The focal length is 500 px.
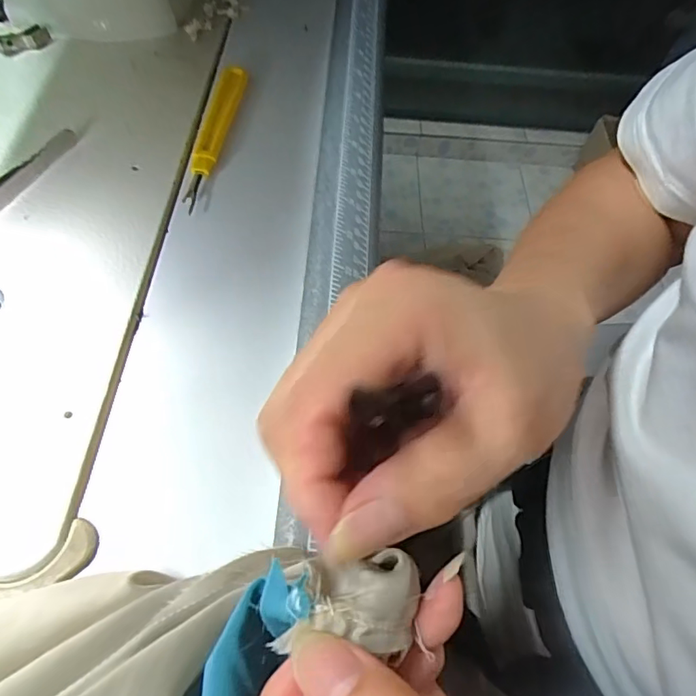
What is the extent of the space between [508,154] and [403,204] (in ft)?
1.131

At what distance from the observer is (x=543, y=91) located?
139.0cm

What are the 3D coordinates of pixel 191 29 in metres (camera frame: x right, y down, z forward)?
(-0.110, -0.224, 0.350)

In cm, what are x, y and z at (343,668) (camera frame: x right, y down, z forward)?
(-0.1, 7.7, 12.0)

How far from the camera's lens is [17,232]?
0.252 metres

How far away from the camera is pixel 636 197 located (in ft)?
0.938

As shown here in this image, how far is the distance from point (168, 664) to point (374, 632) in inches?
2.36

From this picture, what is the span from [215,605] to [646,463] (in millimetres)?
186

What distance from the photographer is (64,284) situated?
0.796 feet

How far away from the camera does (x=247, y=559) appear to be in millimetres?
176

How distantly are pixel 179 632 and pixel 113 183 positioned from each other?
232mm

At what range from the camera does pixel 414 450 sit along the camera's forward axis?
0.447 ft

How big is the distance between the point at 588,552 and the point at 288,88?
330 millimetres

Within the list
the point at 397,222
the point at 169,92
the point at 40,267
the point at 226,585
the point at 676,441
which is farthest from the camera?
the point at 397,222

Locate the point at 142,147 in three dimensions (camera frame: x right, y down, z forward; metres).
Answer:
(-0.121, -0.118, 0.293)

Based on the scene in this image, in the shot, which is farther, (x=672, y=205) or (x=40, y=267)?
(x=672, y=205)

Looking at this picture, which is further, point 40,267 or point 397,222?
point 397,222

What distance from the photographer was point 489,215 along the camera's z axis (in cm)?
136.5

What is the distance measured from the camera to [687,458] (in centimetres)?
20.5

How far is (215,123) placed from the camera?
294 mm

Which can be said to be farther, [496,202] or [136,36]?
[496,202]

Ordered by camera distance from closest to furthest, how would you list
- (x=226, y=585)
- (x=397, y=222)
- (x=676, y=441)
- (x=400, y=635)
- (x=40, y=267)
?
1. (x=400, y=635)
2. (x=226, y=585)
3. (x=676, y=441)
4. (x=40, y=267)
5. (x=397, y=222)

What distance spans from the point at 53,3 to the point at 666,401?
1.400 ft
